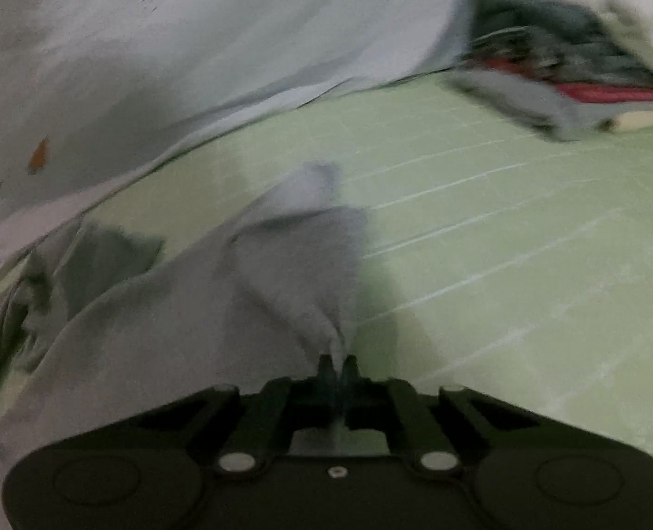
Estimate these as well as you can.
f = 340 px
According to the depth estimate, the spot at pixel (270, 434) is 6.3 cm from the camera.
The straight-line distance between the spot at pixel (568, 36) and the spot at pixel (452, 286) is 34.0 cm.
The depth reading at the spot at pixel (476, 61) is 41.5 cm.
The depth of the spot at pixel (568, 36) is 24.5 cm.
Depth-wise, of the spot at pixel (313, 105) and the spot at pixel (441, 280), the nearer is the spot at pixel (441, 280).
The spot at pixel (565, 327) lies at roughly 16.0 cm from the camera.
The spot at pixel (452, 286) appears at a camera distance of 19.9 cm.
